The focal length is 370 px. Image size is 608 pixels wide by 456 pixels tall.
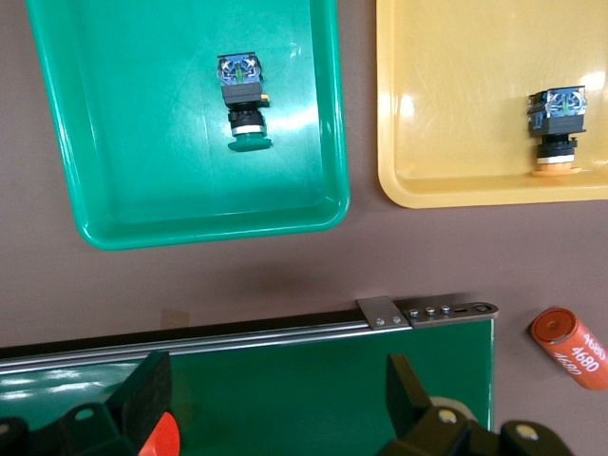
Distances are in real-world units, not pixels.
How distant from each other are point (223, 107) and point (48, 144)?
0.168 meters

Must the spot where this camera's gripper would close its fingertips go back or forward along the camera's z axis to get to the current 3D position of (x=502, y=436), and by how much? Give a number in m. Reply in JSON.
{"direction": "back", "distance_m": 0.066}

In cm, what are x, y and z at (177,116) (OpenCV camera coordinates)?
(-12.0, -10.5, 34.0)

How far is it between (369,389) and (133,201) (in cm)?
28.3

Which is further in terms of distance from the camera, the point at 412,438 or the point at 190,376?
the point at 190,376

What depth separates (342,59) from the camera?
33.5cm

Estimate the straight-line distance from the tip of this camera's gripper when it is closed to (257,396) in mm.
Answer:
188

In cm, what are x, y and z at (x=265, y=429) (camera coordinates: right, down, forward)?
(-3.7, 18.3, 33.3)

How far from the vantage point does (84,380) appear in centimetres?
31.6

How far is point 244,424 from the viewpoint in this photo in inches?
13.03

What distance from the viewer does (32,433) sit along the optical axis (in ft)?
0.343

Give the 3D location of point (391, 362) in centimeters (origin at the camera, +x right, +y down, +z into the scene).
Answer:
(3.2, 5.0, 13.8)

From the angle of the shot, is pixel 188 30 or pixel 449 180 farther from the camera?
pixel 449 180

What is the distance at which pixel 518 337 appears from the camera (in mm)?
401

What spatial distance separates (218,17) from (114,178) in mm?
177

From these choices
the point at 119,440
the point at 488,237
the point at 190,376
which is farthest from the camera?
the point at 488,237

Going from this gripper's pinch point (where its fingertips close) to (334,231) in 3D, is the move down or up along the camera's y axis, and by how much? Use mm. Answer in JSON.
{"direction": "up", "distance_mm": 58}

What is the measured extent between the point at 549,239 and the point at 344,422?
277 mm

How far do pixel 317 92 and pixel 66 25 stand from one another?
0.226 metres

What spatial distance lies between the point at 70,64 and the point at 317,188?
9.67 inches

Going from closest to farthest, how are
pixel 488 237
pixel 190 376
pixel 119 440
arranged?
pixel 119 440 < pixel 190 376 < pixel 488 237

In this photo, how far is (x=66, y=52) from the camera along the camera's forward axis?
31.6cm

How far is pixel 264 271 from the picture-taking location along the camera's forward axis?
37.4 centimetres

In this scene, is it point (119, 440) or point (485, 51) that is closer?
point (119, 440)

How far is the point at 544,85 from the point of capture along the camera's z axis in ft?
1.136

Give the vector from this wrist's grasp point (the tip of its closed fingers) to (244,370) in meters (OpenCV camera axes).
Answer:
(-0.043, 0.064, 0.156)

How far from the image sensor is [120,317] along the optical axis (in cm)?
37.9
